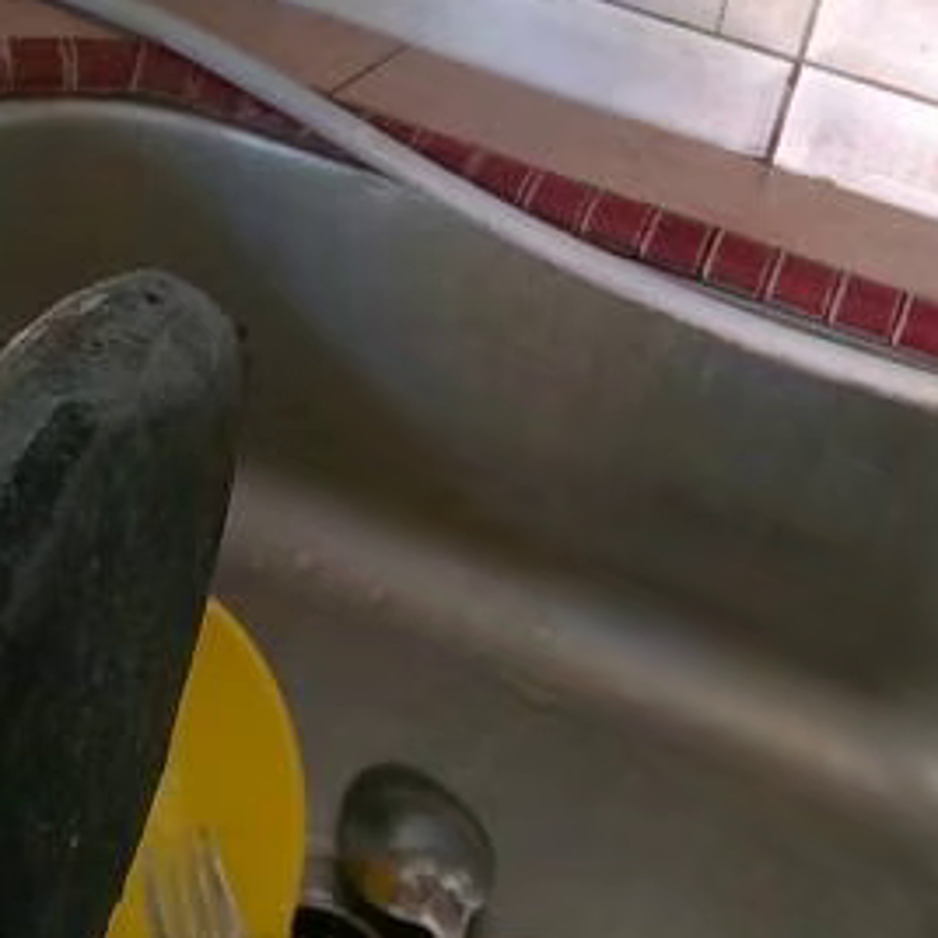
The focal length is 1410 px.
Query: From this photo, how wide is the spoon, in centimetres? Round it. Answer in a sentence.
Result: To grasp the spoon, the gripper must open about 5 cm.
